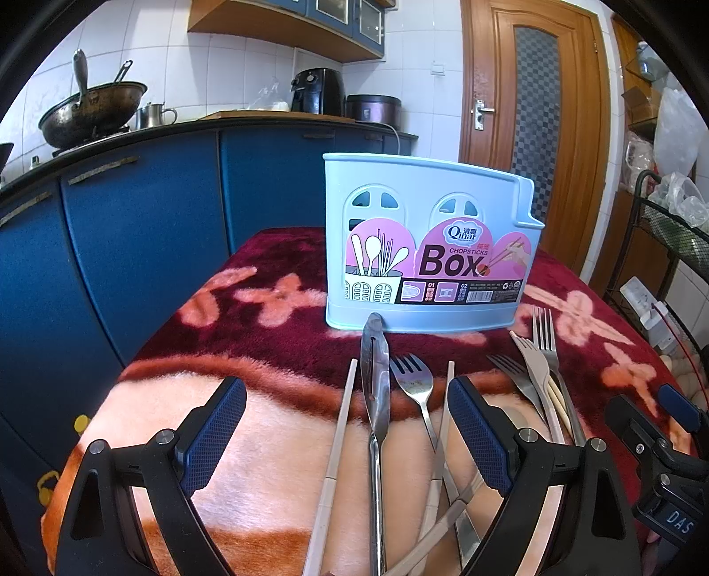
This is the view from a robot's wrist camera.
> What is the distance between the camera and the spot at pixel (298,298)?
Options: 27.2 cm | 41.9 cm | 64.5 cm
27.2 cm
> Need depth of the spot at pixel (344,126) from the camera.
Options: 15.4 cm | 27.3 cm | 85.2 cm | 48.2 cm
85.2 cm
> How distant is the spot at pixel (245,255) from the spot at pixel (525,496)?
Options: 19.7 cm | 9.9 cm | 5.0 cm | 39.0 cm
39.0 cm
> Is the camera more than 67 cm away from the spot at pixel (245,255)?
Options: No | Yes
No
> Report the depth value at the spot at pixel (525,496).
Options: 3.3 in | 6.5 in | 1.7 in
1.7 in
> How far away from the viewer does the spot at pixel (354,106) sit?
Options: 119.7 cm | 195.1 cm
119.7 cm
